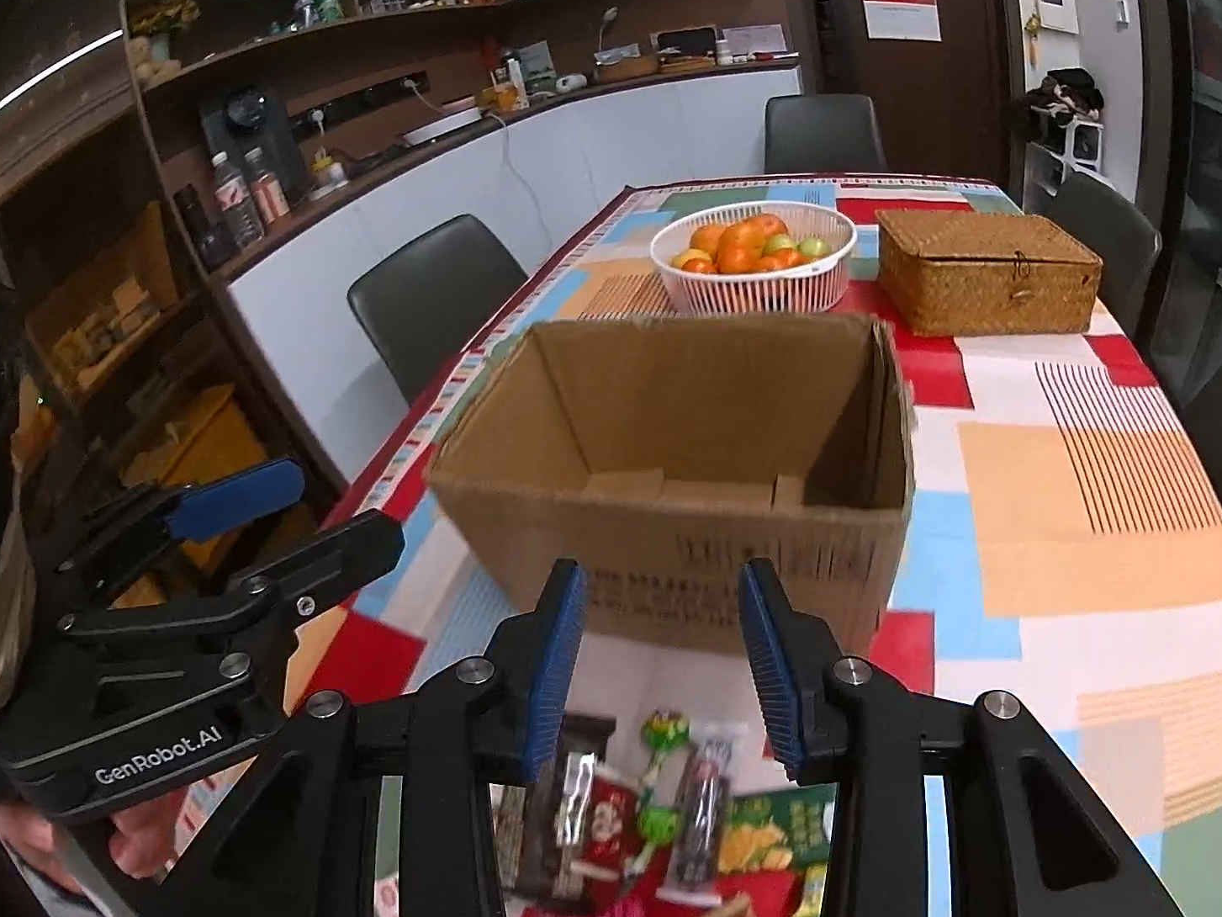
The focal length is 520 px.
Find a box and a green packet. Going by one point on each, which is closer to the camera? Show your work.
Box: at (661, 452), depth ~ 38.9 cm
Green packet: at (782, 828), depth ~ 20.1 cm
Depths: 20.1 < 38.9
Answer: green packet
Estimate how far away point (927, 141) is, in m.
1.838
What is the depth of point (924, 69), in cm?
160.5
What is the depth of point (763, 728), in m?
0.256
